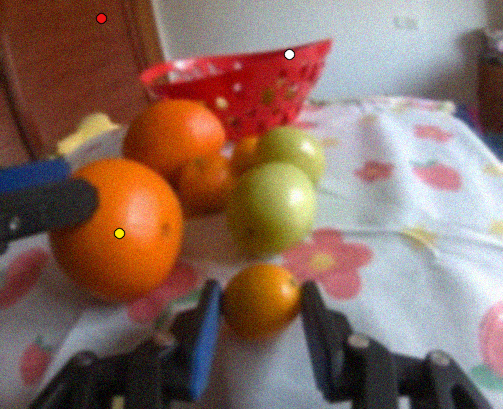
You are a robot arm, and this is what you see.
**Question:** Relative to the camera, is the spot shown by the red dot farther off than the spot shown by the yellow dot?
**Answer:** Yes

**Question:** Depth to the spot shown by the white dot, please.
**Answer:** About 22.6cm

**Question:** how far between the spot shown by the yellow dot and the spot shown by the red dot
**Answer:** About 125.4cm

